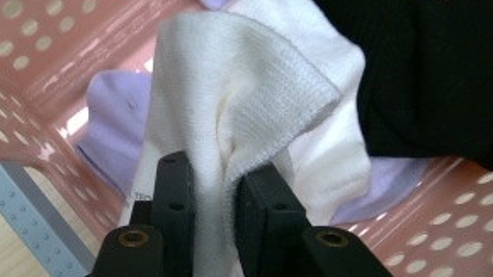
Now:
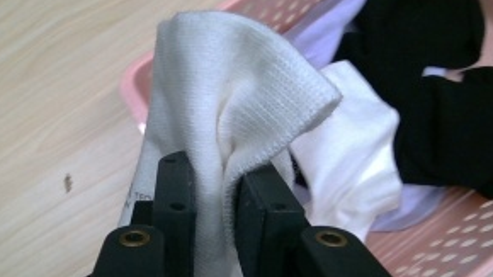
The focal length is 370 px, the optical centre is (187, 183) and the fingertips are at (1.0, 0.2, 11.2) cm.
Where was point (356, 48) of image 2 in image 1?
out of view
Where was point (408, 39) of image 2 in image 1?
out of view
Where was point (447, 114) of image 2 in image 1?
[433, 51]
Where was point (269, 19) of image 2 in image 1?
out of view
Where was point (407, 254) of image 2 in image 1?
[382, 247]
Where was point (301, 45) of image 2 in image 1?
out of view
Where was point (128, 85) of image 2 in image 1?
out of view
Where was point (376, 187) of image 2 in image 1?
[335, 169]
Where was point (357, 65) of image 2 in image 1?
out of view
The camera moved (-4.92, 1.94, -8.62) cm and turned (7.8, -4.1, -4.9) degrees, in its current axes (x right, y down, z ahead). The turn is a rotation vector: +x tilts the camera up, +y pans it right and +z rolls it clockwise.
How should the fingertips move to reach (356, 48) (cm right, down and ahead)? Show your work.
Same point in image 1: out of view, so can't triangulate
Depth ≈ 27.8 cm
Right of the camera ≈ 12.8 cm
Down from the camera ≈ -10.3 cm
From the fingertips = (right, down, depth) - fingertips = (12.8, -10.3, 27.8) - (1.0, 0.2, 11.2) = (11.8, -10.5, 16.6) cm
Would the fingertips close on that exact spot? no
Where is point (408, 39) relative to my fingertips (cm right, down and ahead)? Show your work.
Same point in image 1: out of view, so can't triangulate
Depth ≈ 28.2 cm
Right of the camera ≈ 17.1 cm
Down from the camera ≈ -11.1 cm
From the fingertips = (right, down, depth) - fingertips = (17.1, -11.1, 28.2) - (1.0, 0.2, 11.2) = (16.1, -11.3, 17.0) cm
Would the fingertips close on that exact spot? no
